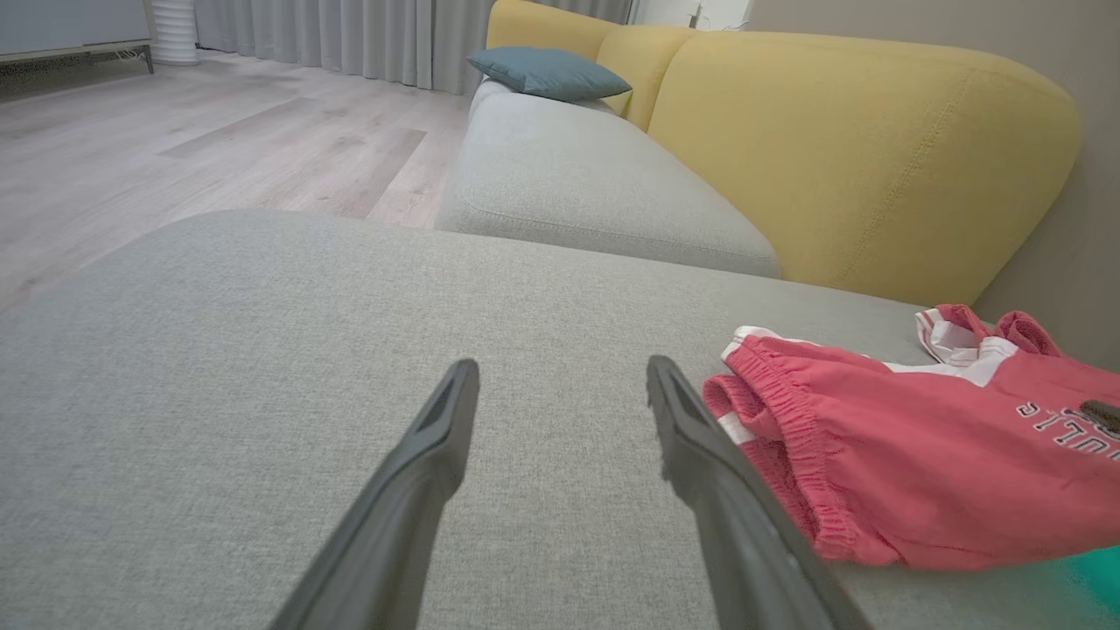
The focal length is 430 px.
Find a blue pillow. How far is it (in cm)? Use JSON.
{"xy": [549, 73], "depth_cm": 150.9}
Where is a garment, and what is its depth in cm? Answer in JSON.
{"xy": [939, 466], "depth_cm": 19.5}
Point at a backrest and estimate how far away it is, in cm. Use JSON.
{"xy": [885, 147], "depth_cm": 59.0}
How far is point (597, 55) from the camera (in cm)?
244.3
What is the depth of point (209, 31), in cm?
287.4
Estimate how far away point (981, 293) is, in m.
0.694
